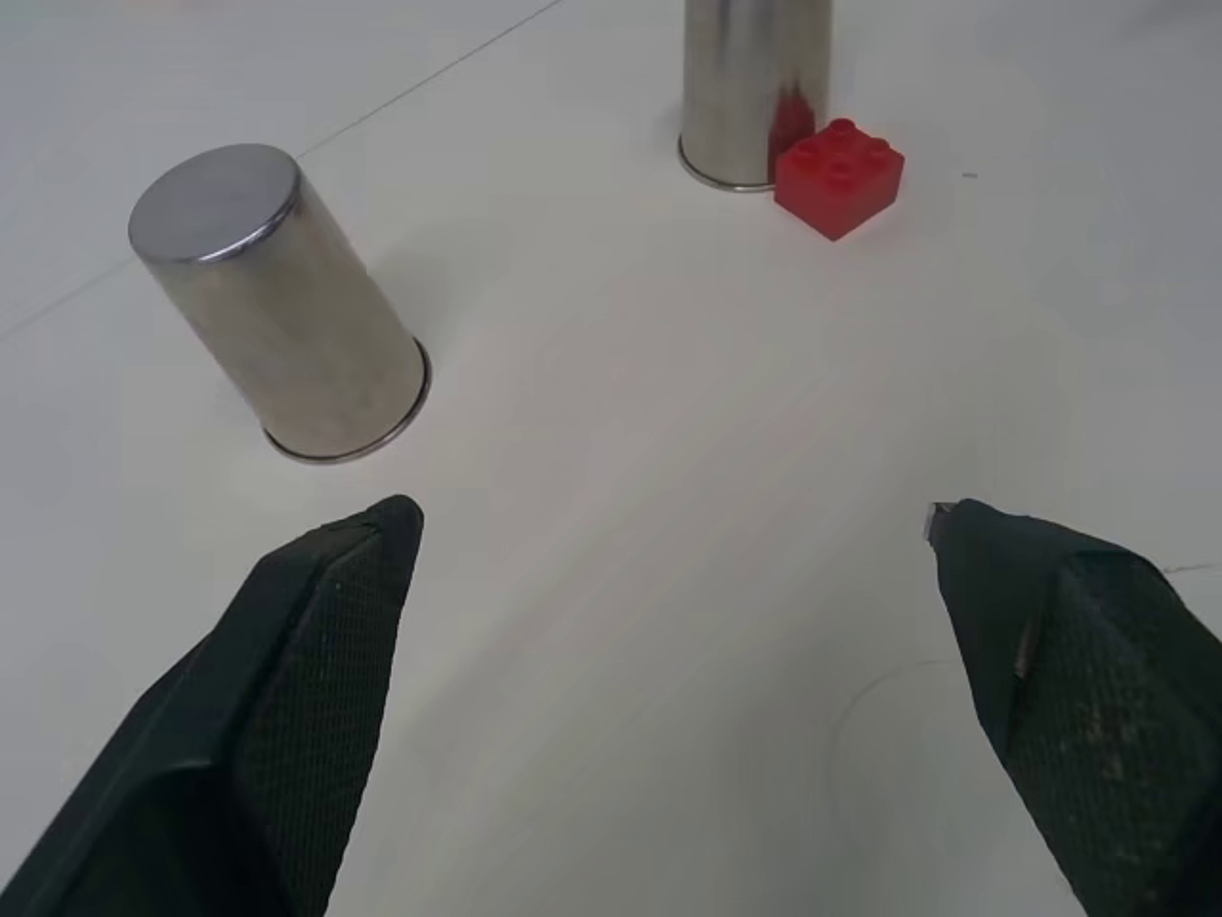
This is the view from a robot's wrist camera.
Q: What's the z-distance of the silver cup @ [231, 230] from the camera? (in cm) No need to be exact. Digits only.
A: 19
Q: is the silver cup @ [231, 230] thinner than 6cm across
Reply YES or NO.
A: YES.
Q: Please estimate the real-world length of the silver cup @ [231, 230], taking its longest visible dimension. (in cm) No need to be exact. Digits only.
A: 10
